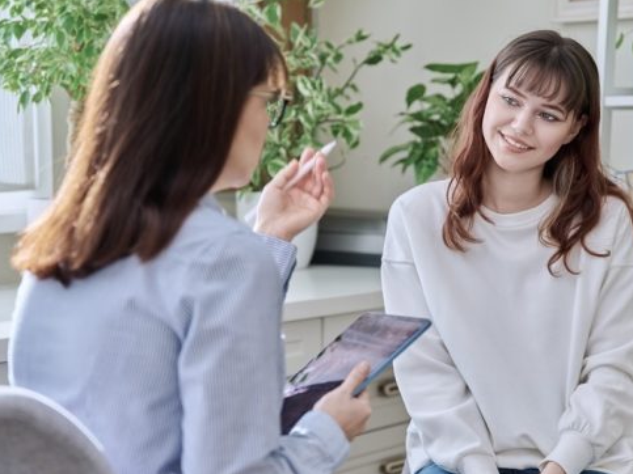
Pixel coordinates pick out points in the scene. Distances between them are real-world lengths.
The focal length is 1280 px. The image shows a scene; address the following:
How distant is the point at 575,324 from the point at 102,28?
115cm

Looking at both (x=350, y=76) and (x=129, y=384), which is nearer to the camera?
(x=129, y=384)

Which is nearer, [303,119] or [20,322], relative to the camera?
[20,322]

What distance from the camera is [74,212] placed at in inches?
48.1

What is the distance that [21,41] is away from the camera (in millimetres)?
2802

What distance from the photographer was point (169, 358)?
3.79ft

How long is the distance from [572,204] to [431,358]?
0.32 m

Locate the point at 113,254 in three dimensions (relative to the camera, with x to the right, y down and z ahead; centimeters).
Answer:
(-18, 2, 117)

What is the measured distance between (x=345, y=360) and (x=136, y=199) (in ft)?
1.00

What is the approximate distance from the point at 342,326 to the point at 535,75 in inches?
34.0

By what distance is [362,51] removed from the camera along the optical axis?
3.32m

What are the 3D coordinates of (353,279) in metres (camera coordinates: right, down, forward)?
(0.08, 0.10, 2.86)

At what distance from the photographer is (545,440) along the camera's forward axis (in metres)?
1.88

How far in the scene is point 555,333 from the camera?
1914 millimetres

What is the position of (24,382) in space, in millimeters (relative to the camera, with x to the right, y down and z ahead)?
(-284, 142, 1257)

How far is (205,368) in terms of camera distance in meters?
1.12

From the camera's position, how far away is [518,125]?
1.91 meters

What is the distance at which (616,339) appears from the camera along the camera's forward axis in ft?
6.23

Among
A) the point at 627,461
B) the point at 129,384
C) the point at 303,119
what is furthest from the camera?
the point at 303,119

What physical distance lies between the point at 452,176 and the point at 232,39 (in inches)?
34.9

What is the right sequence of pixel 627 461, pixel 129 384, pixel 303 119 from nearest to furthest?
1. pixel 129 384
2. pixel 627 461
3. pixel 303 119

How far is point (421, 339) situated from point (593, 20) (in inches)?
48.5
